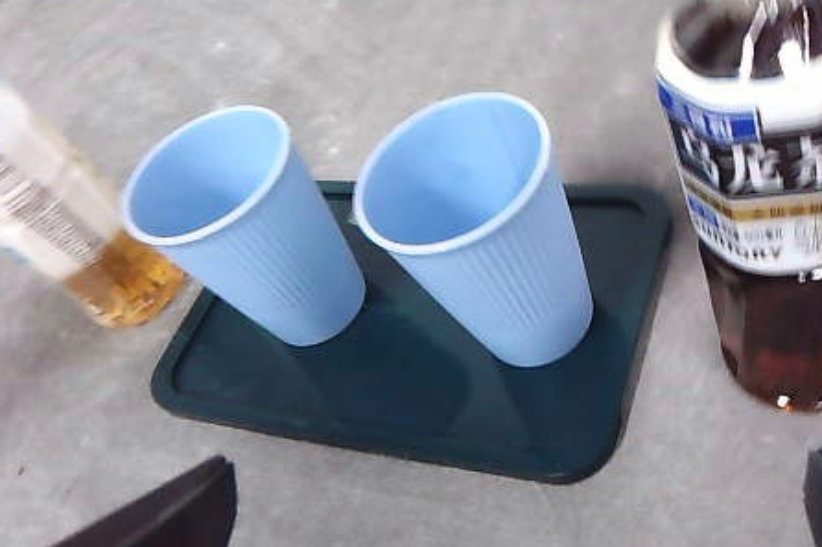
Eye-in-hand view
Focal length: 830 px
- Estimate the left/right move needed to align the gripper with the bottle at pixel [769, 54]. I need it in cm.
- right 6 centimetres
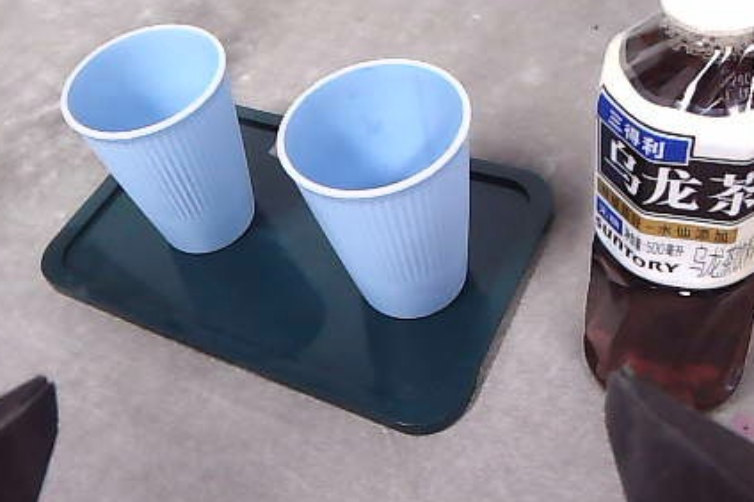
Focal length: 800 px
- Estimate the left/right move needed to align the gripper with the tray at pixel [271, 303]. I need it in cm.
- left 3 centimetres
